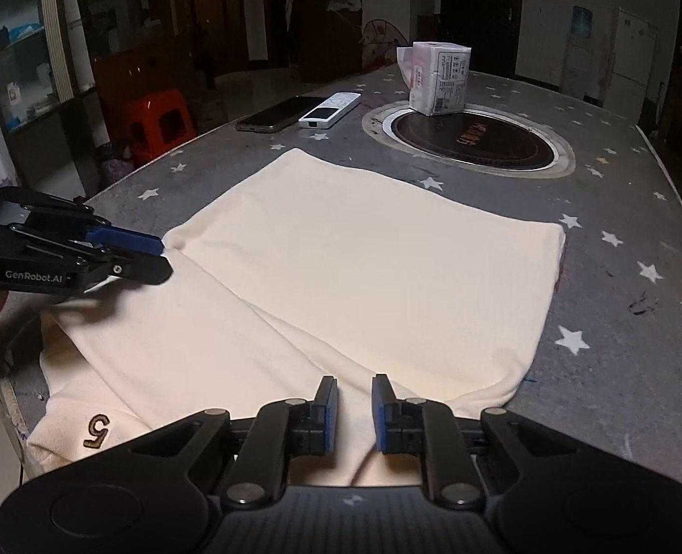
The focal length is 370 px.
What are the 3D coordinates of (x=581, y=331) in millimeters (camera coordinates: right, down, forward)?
(159, 34, 204)

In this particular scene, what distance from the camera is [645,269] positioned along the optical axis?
24.9cm

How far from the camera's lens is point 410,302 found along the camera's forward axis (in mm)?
220

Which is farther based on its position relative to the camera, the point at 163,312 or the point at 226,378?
the point at 163,312

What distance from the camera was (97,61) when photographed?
1.418 metres

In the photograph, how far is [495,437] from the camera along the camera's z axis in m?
0.073

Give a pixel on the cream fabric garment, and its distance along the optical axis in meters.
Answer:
(353, 262), 0.251 meters

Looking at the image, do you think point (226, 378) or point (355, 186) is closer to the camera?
point (226, 378)

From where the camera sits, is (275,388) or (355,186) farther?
(355,186)

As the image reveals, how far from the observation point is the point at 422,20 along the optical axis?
11.247ft

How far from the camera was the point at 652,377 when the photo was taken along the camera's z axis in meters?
0.170

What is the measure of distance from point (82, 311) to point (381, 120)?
17.98 inches

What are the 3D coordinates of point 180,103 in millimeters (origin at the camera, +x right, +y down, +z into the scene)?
(-909, -991, 1774)

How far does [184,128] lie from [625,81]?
429.6 centimetres

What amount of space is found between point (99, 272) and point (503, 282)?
24.9cm

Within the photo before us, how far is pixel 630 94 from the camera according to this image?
274.1cm

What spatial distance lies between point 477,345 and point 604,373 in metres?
0.090

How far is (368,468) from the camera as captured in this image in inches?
5.26
